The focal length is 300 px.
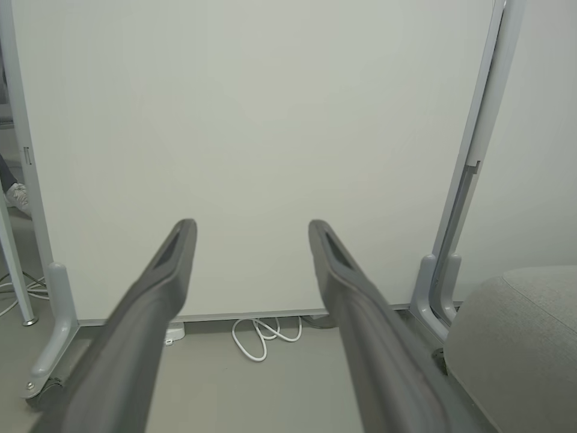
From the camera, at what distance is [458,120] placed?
72.6 centimetres

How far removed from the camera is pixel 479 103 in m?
0.723

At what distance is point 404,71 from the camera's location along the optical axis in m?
0.655

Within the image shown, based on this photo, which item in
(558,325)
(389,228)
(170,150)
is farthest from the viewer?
(389,228)

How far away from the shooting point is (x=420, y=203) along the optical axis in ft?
2.597

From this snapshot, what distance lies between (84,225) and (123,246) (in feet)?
0.318

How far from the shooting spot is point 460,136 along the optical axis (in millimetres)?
743

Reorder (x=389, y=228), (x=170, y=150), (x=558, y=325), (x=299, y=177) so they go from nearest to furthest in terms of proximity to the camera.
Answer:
(x=558, y=325)
(x=170, y=150)
(x=299, y=177)
(x=389, y=228)

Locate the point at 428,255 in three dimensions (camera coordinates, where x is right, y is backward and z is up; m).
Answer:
(0.393, -0.862, -0.108)

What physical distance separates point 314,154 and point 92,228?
53.9 cm

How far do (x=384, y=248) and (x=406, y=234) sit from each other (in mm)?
67

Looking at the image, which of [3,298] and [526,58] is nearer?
[526,58]

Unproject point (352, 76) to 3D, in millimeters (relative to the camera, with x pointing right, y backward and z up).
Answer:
(138, -635, 301)

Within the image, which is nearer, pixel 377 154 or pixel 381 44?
pixel 381 44

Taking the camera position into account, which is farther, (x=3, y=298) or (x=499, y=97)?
(x=3, y=298)

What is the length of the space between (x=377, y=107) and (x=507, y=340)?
50.7 centimetres

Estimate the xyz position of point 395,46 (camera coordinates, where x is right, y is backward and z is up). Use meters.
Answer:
(0.229, -0.629, 0.364)

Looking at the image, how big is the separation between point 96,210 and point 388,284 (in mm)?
785

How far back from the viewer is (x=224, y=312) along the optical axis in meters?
0.793

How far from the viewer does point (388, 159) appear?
28.51 inches

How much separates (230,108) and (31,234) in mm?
1378

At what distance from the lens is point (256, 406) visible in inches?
25.54

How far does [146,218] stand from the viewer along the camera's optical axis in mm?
653
